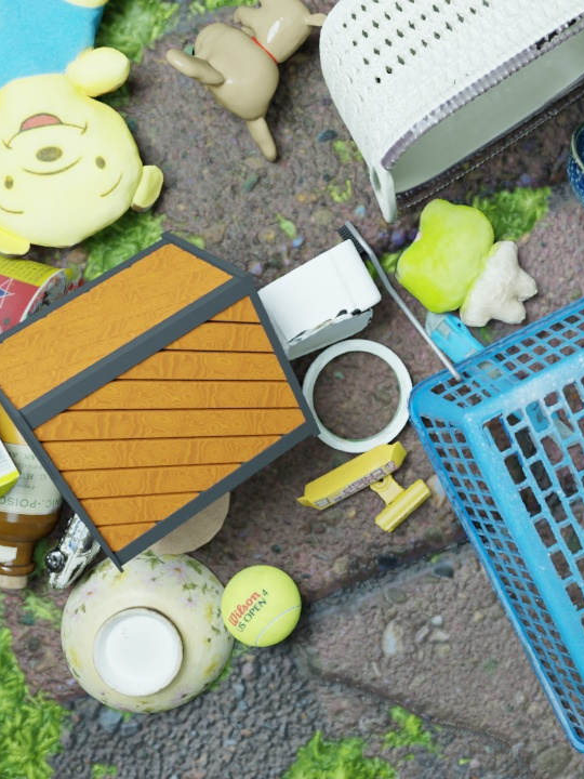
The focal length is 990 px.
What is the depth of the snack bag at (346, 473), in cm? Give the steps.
Edge pixels: (303, 504), (404, 448)
Physical size ≈ 9.7 cm
Size in the image = √((404 - 303)² + (504 - 448)²) = 115 px
Depth = focal length · physical size / size in the image = 990 · 9.7 / 115 = 83.5 cm
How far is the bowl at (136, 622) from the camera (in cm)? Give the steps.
Edge pixels: (61, 640), (234, 640)
Physical size ≈ 14.2 cm
Size in the image = 234 - 61 = 173 px
Depth = focal length · physical size / size in the image = 990 · 14.2 / 173 = 81.3 cm
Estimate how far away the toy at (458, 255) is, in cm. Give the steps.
Edge pixels: (400, 255), (525, 317)
Physical size ≈ 11.5 cm
Size in the image = √((525 - 400)² + (317 - 255)²) = 140 px
Depth = focal length · physical size / size in the image = 990 · 11.5 / 140 = 81.3 cm
